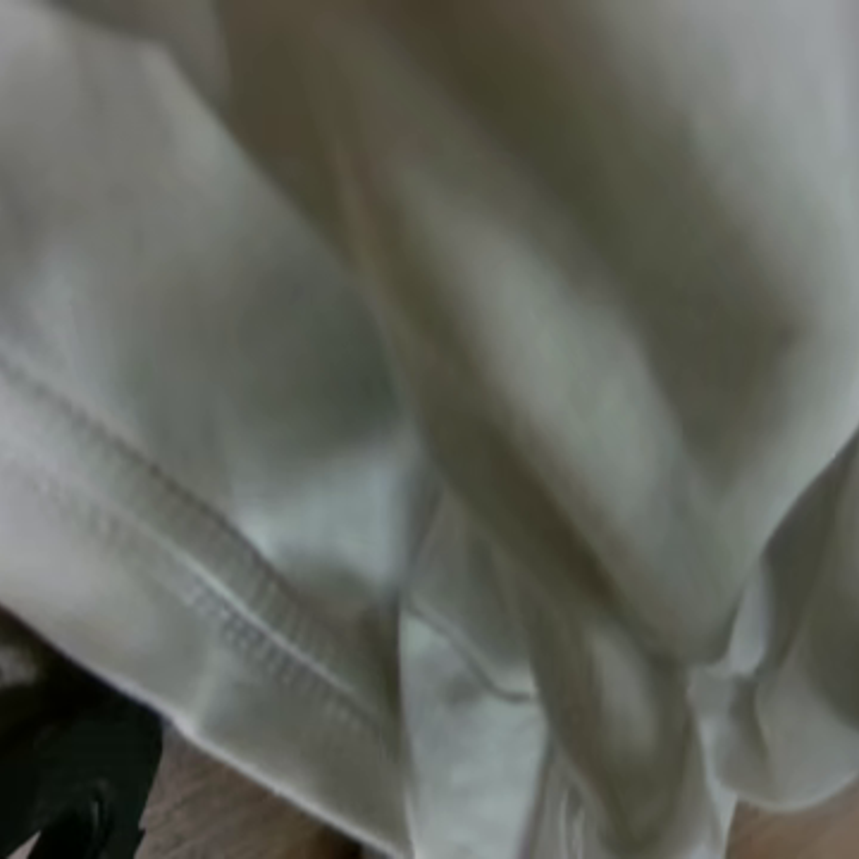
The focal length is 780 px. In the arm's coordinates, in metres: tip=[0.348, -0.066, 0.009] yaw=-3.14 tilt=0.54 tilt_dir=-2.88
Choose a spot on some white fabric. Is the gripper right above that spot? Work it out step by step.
White fabric: pixel (499, 373)
Where the gripper would land: (488, 665)
Offset right in the image ≈ 0.001 m
Offset up in the image ≈ 0.040 m
Image right, in the arm's axes = (cos(yaw), sin(yaw)) = (cos(-3.14), sin(-3.14)) = (-1.000, -0.002)
Image up, in the arm's axes = (-sin(yaw), cos(yaw)) = (0.002, -1.000)
Move = offset right × image right + offset up × image up = 0.001 × (-1.000, -0.002) + 0.040 × (0.002, -1.000) = (-0.001, -0.040) m
Goal = tip + move = (0.348, -0.066) + (-0.001, -0.040) = (0.347, -0.106) m
Length of the move = √((-0.001)² + (-0.040)²) = 0.040 m
Lined up (within 0.02 m)? 0.040 ≥ 0.02, so no
